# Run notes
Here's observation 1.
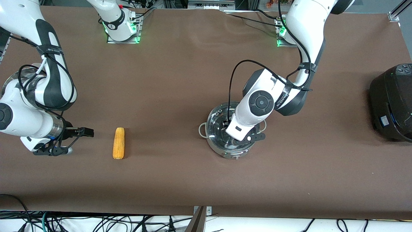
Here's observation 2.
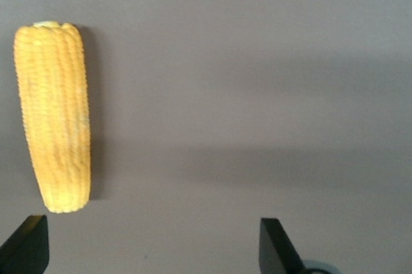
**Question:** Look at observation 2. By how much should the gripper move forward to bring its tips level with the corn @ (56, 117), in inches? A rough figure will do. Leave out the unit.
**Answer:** 4

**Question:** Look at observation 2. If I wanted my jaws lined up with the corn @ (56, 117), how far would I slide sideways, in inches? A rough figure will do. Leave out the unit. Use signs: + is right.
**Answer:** -3

